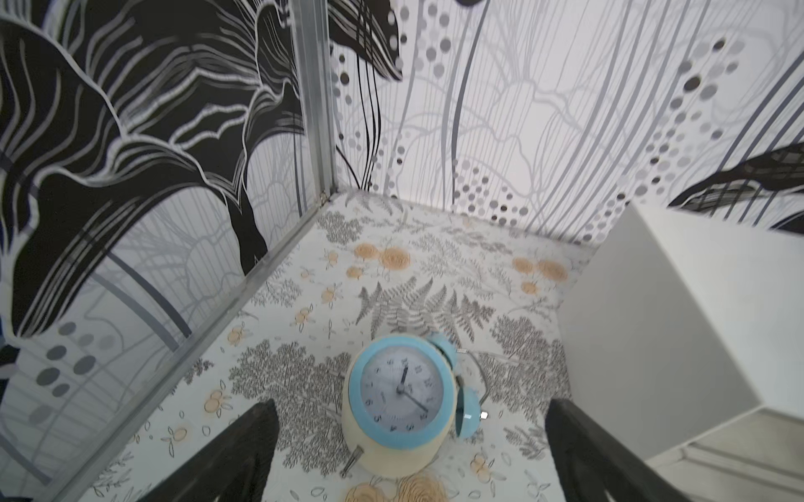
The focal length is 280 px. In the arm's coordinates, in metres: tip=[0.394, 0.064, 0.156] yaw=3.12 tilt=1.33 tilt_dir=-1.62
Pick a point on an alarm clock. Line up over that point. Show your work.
Alarm clock: at (402, 401)
Going straight down, the gripper lands: below the image
Offset right in the image ≈ 0.009 m
Offset up in the image ≈ 0.047 m
Image right, in the arm's axes = (cos(yaw), sin(yaw)) = (cos(3.12), sin(3.12)) = (-1.000, 0.022)
Image up, in the arm's axes = (-sin(yaw), cos(yaw)) = (-0.022, -1.000)
Move = offset right × image right + offset up × image up = 0.009 × (-1.000, 0.022) + 0.047 × (-0.022, -1.000) = (-0.010, -0.047) m
Target = tip + move = (0.394, 0.064) + (-0.010, -0.047) = (0.384, 0.017) m
Distance to move = √((-0.010)² + (-0.047)²) = 0.048 m
Lined up before moving (within 0.02 m)? 0.048 ≥ 0.02, so no
